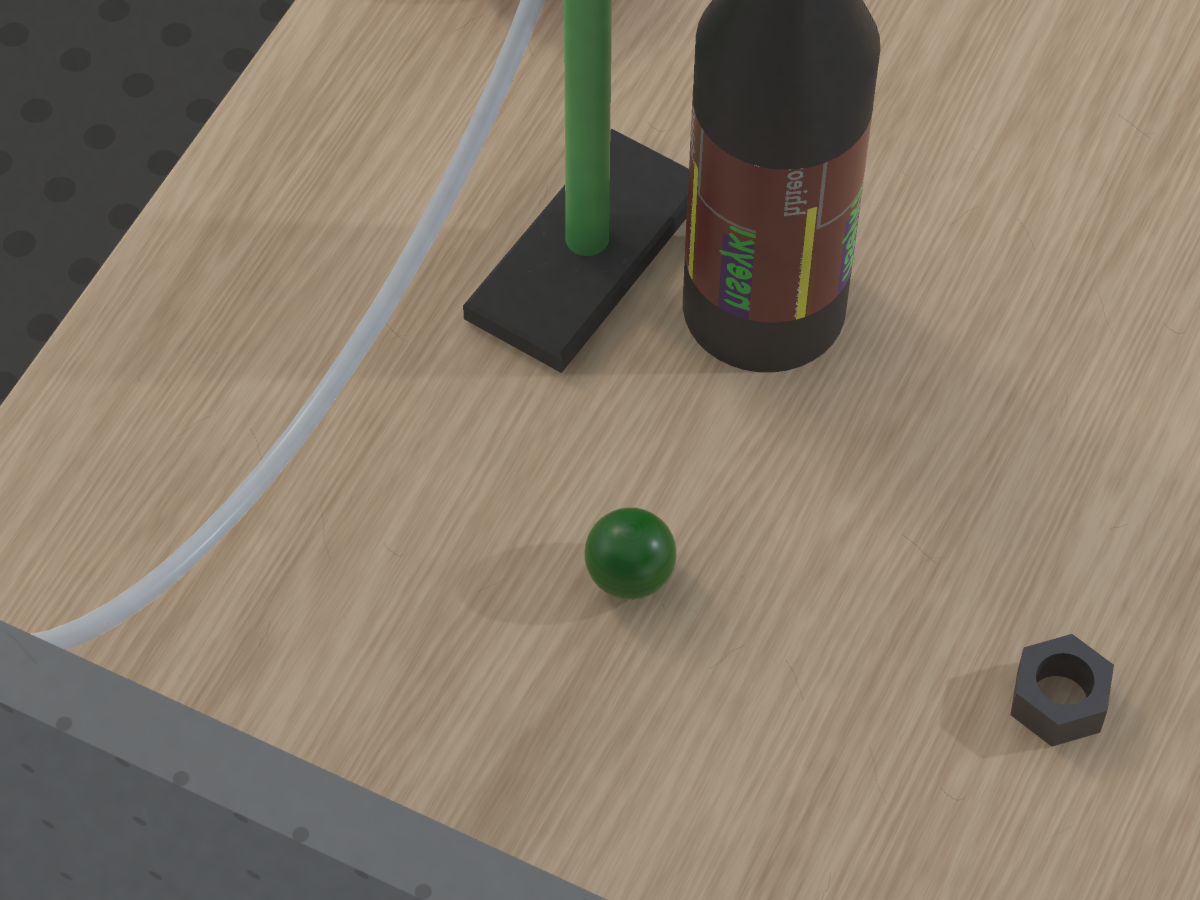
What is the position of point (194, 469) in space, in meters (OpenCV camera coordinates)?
(-0.181, 0.009, 1.315)

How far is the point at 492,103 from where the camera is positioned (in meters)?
1.19

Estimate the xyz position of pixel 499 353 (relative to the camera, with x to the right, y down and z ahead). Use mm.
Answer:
(-46, -44, 1350)

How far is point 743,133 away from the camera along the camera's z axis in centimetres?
120.6

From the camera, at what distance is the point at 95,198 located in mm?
2328

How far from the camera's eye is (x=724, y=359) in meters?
1.35

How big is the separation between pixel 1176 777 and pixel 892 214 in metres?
0.31

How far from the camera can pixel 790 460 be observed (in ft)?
4.33

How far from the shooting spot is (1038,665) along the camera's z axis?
1241 mm

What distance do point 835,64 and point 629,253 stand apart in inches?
8.21

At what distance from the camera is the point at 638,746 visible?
124.2cm

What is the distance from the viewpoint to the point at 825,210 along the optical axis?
4.102 feet

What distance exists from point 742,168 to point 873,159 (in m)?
0.20

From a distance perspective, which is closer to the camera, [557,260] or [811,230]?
[811,230]

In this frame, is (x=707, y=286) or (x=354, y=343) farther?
(x=707, y=286)

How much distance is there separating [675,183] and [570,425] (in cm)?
13.6

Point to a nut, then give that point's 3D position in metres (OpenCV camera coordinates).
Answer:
(1073,667), at (0.201, 0.092, 1.252)

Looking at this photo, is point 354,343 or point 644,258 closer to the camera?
point 354,343
